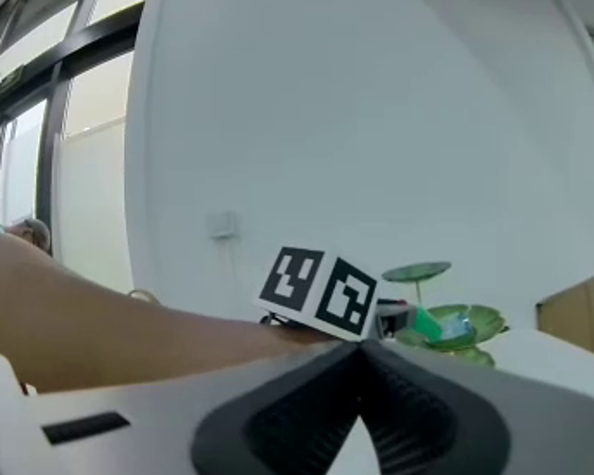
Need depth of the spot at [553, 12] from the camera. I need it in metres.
0.697 metres
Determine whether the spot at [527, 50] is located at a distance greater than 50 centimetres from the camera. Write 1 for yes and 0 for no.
1
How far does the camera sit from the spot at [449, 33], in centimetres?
78.2 centimetres
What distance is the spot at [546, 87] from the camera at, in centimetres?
72.2 centimetres
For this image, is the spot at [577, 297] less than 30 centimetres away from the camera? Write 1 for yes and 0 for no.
0
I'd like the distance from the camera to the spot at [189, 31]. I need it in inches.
36.4 inches
